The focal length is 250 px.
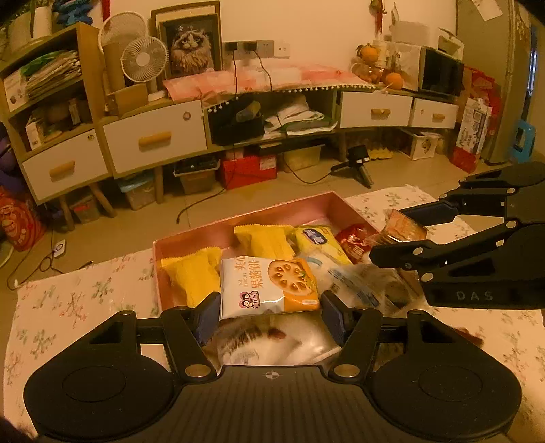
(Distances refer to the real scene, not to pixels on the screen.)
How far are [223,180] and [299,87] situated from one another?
1.649 ft

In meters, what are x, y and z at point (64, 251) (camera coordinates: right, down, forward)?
(-0.854, 0.069, 0.778)

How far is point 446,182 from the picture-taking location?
1133 mm

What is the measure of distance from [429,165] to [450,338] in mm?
1540

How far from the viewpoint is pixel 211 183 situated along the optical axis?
40.95 inches

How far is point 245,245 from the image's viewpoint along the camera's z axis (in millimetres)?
295

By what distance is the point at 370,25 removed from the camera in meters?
0.982

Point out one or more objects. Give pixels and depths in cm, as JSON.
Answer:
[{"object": "small red sachet", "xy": [354, 240], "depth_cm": 29.3}, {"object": "floral cloth", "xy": [68, 292], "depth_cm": 27.4}, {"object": "white-and-orange jam biscuit packet", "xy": [268, 284], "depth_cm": 15.5}, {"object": "yellow-and-blue wrapped biscuit pack", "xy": [320, 240], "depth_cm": 30.5}, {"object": "shallow pink cardboard tray", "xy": [238, 218], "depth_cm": 31.6}]

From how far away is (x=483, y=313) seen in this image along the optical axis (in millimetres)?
235

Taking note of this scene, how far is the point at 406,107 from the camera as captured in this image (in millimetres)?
1061

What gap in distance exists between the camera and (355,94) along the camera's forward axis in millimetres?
936

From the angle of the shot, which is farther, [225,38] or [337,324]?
[225,38]

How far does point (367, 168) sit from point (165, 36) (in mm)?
1131

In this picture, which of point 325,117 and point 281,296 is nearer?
point 281,296

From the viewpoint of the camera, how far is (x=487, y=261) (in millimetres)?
86

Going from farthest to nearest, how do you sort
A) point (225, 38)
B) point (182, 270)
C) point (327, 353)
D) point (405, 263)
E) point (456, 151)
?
point (456, 151) → point (225, 38) → point (182, 270) → point (327, 353) → point (405, 263)

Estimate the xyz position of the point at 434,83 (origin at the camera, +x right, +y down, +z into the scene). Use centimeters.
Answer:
(88.4, -83.3, 100.3)

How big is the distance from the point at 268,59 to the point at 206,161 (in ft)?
1.922
